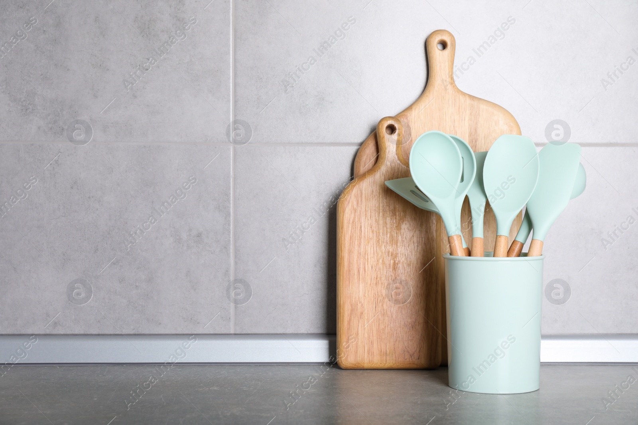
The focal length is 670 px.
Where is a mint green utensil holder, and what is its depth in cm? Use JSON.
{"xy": [493, 322], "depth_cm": 80.7}
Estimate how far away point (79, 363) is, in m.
0.970
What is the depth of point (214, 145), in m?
0.989
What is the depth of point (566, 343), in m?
0.975
